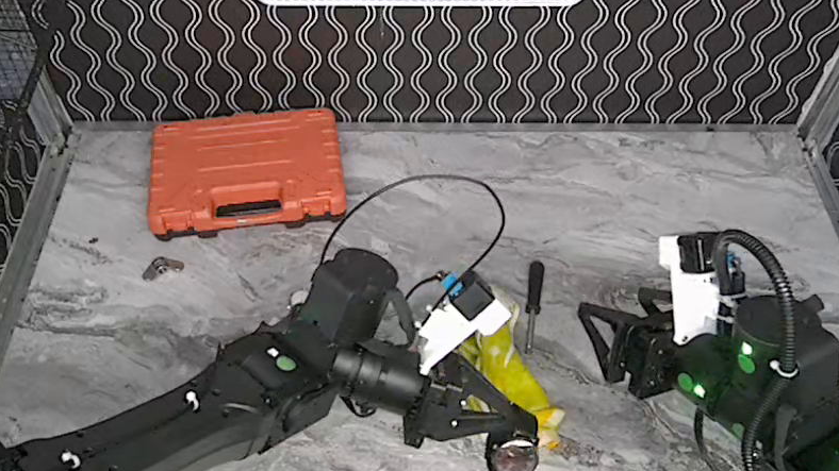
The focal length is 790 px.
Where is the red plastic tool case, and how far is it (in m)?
(282, 169), 1.127 m
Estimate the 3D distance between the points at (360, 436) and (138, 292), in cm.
35.9
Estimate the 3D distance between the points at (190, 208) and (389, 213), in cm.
27.5
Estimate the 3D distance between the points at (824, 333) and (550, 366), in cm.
45.2
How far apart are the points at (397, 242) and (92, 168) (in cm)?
47.6
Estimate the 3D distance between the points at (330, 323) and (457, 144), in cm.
63.8
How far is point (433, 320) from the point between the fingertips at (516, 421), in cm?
12.7
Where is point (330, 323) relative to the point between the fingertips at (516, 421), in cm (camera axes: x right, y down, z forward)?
-16.1, -10.0, -8.3
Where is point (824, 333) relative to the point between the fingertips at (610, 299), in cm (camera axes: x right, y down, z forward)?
9.2, 0.1, -21.0
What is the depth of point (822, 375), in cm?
54.9
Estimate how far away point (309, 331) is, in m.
0.649
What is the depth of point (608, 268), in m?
1.080
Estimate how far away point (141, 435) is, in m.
0.514
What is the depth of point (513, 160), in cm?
120.4
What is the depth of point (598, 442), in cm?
92.1
